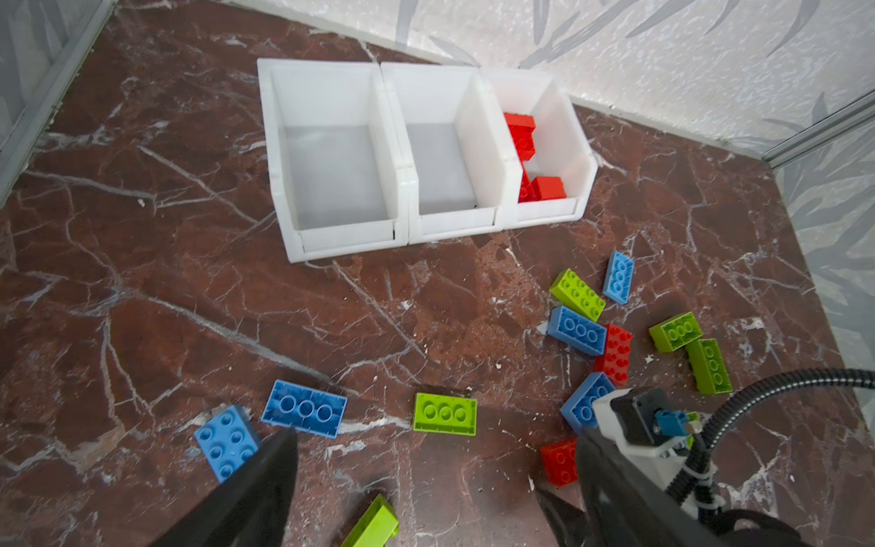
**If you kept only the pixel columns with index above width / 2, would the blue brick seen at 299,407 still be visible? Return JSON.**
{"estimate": "no"}

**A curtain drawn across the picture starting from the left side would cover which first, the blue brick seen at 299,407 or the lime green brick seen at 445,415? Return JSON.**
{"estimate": "the blue brick"}

